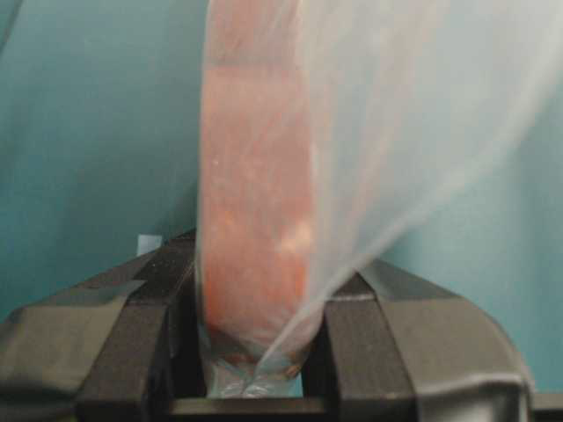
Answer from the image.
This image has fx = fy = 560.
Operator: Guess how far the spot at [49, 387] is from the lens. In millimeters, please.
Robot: 63
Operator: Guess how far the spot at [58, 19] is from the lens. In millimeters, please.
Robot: 160
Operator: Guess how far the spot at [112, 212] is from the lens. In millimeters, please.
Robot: 150
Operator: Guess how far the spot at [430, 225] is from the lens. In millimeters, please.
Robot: 175
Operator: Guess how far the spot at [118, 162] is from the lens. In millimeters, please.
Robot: 153
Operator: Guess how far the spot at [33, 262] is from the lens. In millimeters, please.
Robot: 146
